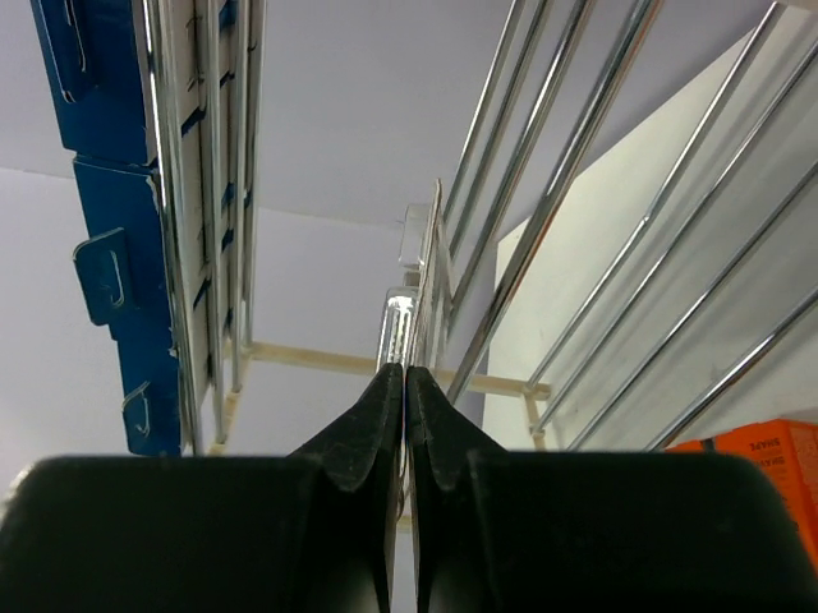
Operator: teleop check: sideways distance from claw to the chrome rod at (504, 296) (cm)? Format: JSON Count right as positive.
Robot: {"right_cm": 5}
Operator: In the approach direction, what's the distance between the fingertips and the orange pack (cm)? Format: JSON
Robot: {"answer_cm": 3}
Operator: left shift needed to align gripper with the orange pack? Format: JSON
Robot: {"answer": false}
